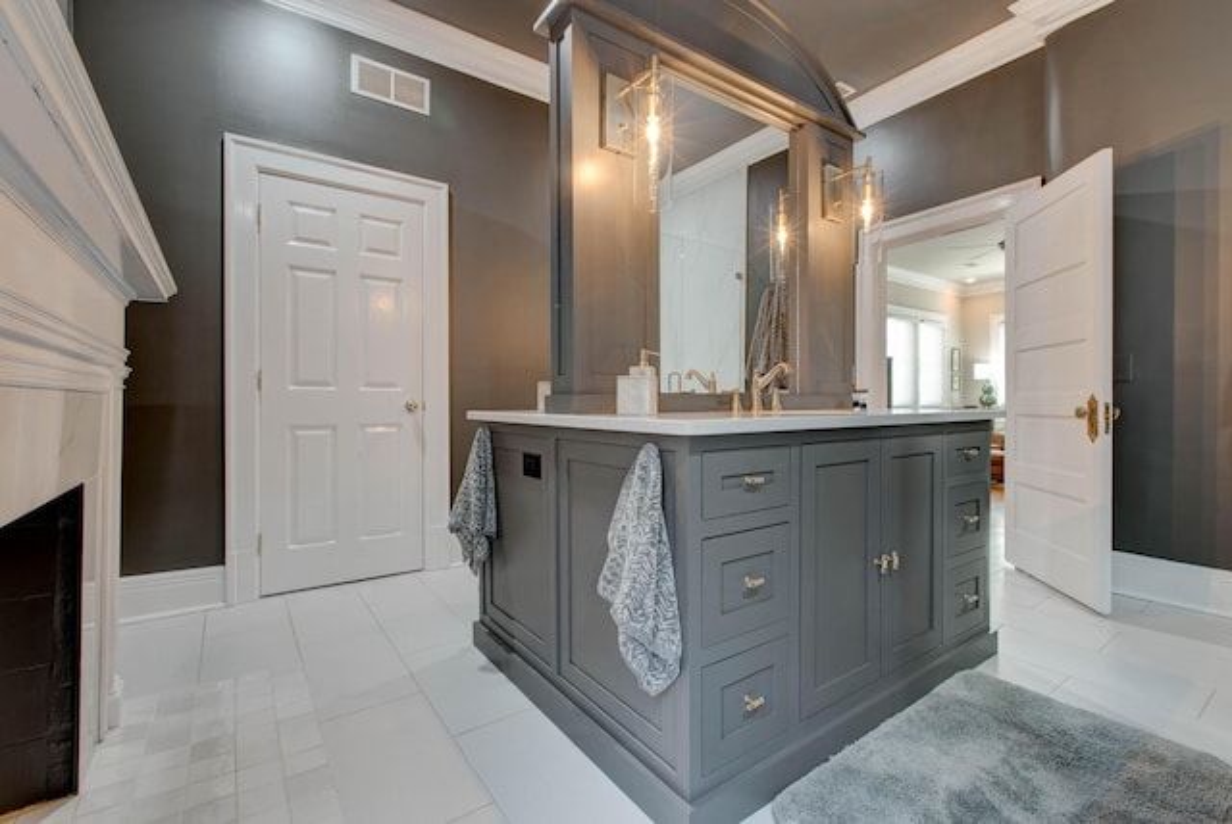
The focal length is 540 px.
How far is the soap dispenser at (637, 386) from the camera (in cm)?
161.0
